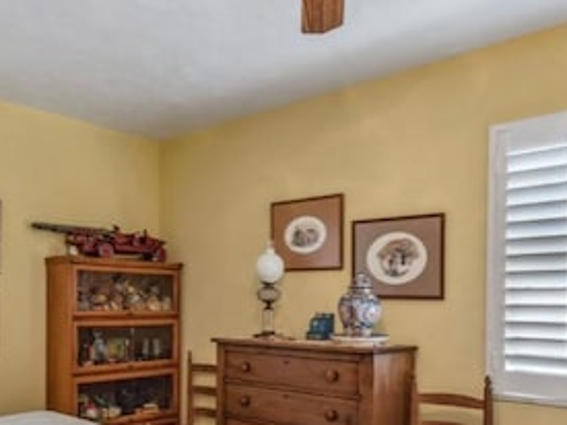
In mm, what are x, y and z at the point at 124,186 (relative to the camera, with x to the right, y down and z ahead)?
(-1187, -171, 4342)

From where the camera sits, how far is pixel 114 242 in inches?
158

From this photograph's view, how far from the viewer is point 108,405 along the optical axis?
3.84 metres

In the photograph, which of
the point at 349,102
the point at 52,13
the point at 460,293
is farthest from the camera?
the point at 349,102

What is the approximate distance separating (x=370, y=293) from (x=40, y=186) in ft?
7.31

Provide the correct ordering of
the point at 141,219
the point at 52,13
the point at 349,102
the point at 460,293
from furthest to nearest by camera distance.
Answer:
the point at 141,219 > the point at 349,102 > the point at 460,293 > the point at 52,13

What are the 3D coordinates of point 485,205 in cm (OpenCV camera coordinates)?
(97, -1, 305)

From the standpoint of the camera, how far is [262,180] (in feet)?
13.0

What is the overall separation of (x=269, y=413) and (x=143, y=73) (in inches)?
76.8

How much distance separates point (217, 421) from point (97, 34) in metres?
2.13

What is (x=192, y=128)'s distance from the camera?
437 cm

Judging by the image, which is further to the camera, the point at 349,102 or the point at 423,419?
the point at 349,102

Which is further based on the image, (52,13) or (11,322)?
(11,322)

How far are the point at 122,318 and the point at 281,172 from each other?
1465mm

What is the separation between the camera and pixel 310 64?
3289 mm

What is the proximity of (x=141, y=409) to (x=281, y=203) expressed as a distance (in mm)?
1743

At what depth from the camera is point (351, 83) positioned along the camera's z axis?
11.8 ft

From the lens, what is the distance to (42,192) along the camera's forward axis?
3794 mm

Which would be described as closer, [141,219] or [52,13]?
[52,13]

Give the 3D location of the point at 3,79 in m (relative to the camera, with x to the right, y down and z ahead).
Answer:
(-1.57, -0.72, 3.31)

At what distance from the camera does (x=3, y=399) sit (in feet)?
11.1

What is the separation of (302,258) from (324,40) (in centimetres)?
128

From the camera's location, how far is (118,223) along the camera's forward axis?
4.26 meters
